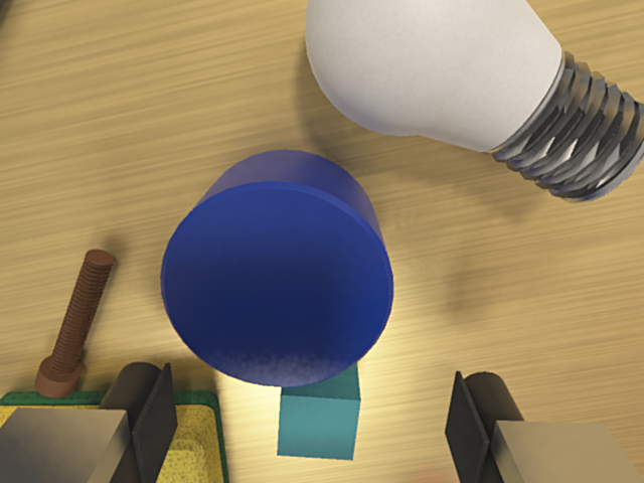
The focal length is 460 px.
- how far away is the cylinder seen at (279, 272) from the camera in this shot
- 100 mm from the camera.
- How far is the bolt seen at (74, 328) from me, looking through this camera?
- The depth is 137 mm.
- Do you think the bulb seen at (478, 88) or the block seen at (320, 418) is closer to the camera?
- That would be the bulb.
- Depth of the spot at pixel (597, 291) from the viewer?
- I'd say 141 mm.
